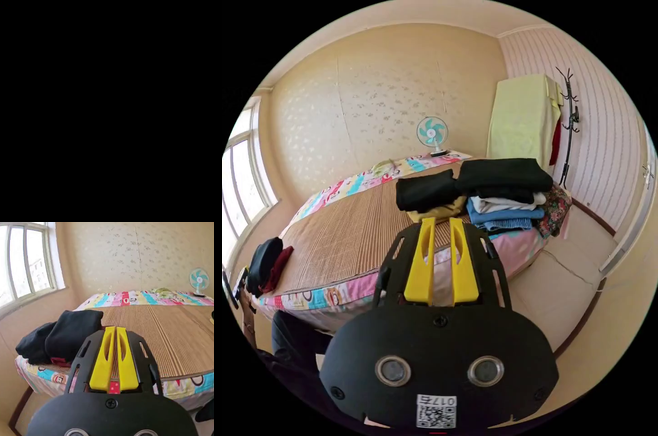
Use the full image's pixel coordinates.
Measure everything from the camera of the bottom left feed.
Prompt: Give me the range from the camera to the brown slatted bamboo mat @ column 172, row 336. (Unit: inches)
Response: ~20.1 in

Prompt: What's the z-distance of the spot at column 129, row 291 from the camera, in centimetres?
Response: ~176.3 cm

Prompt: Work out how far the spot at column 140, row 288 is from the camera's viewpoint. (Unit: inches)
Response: ~65.9 in

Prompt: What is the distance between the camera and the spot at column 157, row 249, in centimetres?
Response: ~121.1 cm

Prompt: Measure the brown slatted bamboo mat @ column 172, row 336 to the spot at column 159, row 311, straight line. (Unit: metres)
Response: ~0.400 m

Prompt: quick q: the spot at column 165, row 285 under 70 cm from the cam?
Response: No

